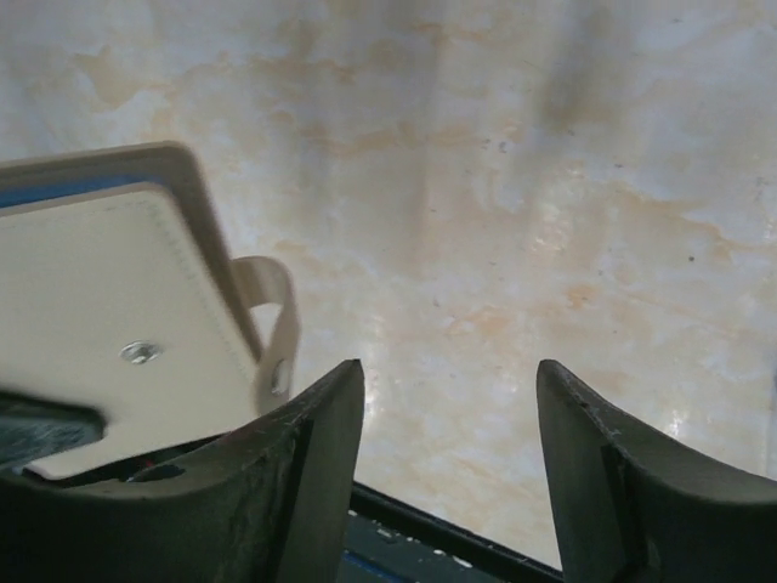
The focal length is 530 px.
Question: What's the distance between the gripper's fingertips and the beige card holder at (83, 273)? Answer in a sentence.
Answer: The beige card holder at (83, 273) sits 0.091 meters from the gripper's fingertips.

